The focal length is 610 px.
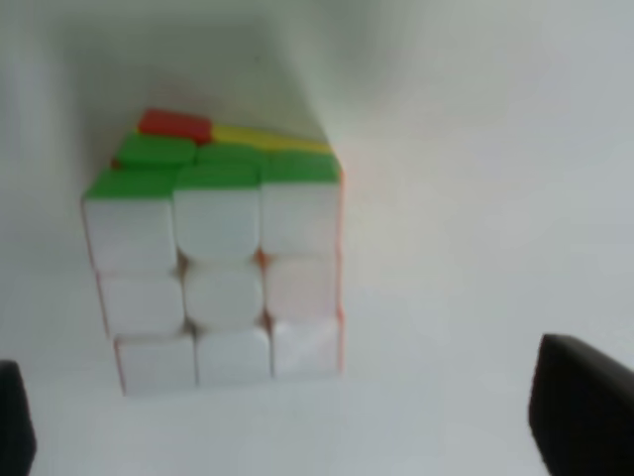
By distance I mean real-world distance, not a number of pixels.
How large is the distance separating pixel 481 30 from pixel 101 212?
5.05 inches

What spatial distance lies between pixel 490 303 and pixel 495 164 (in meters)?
0.06

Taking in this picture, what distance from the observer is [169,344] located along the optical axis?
0.17 m

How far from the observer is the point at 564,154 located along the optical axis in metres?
0.22

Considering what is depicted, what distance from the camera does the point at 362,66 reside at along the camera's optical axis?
195 millimetres

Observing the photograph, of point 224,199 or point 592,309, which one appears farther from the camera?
point 592,309

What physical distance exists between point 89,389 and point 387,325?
118mm

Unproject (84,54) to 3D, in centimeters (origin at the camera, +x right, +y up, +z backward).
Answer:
(-7.2, 6.0, -18.5)

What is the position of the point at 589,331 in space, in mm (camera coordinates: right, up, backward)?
(109, -33, -250)

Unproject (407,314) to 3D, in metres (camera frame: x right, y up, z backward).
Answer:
(0.033, -0.025, -0.238)

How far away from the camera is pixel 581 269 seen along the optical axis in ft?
0.78

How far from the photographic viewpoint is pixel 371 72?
0.644 feet

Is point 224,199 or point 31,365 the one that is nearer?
point 224,199

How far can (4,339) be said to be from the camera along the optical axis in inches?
8.81

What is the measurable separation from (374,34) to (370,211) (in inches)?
2.35

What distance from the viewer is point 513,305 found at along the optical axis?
24.1 cm

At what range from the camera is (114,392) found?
9.39 inches

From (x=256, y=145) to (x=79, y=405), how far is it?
12.6 cm

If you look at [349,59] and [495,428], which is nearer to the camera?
[349,59]

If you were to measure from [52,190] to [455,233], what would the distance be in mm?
140

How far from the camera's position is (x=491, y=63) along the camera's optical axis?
199mm
